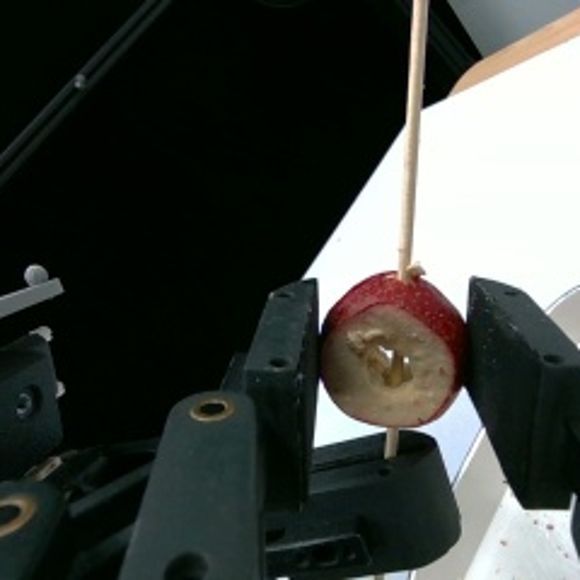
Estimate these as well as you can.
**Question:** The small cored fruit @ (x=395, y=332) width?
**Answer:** 24 mm

